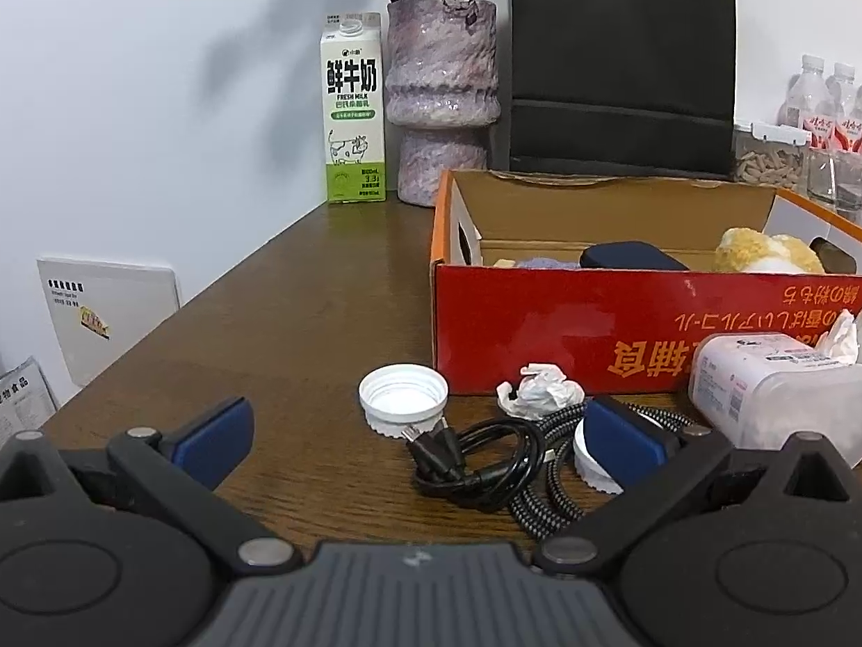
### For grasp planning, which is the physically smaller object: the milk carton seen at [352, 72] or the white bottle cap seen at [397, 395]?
white bottle cap

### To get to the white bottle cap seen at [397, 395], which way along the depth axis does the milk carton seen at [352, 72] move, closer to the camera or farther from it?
closer

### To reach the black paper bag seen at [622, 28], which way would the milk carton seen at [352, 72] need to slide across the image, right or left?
right

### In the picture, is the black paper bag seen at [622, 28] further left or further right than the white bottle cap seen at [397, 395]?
right

